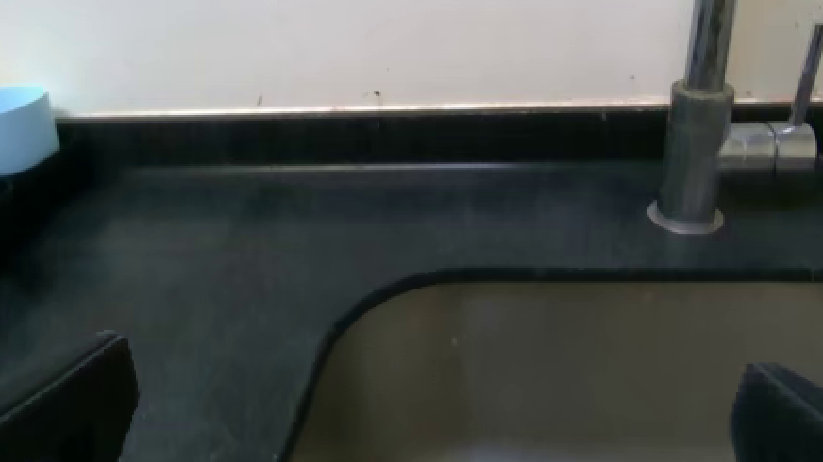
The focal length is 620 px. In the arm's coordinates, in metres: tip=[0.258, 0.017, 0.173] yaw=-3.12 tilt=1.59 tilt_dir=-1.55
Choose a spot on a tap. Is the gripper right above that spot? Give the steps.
Tap: pixel (710, 44)
Where the gripper would land: below the image
Gap right in the image: about 0.156 m
Gap up in the image: about 0.297 m
Image right, in the arm's axes = (cos(yaw), sin(yaw)) = (cos(-3.12), sin(-3.12)) = (-1.000, -0.022)
Image up, in the arm's axes = (-sin(yaw), cos(yaw)) = (0.022, -1.000)
Move = gap right * image right + gap up * image up = 0.156 * (-1.000, -0.022) + 0.297 * (0.022, -1.000) = (-0.149, -0.300) m
New position = tip + move = (0.258, 0.017) + (-0.149, -0.300) = (0.109, -0.283) m
Distance to move = sqrt((-0.149)^2 + (-0.300)^2) = 0.335 m
Lined up (within 0.02 m)? 0.335 >= 0.02, so no
